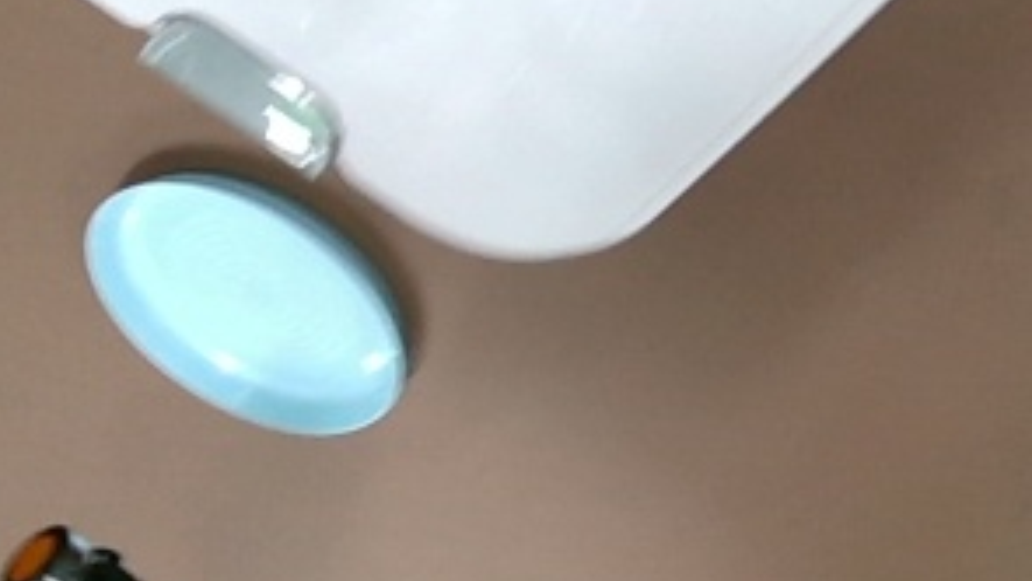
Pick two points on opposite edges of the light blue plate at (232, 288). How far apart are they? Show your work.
Real span ~ 18.7 cm
Edges: (105, 204), (396, 398)
Span in pixels = sqrt((396 - 105)**2 + (398 - 204)**2) = 350 px
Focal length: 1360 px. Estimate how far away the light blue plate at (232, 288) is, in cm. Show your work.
Distance from the camera = focal length * real span / span in pixels = 1360 * 18.7 / 350 = 72.7 cm
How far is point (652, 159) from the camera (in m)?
0.39
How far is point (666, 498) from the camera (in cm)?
75.1
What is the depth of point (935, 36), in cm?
50.5
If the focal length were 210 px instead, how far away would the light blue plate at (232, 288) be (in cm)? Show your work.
Distance from the camera = focal length * real span / span in pixels = 210 * 18.7 / 350 = 11.2 cm
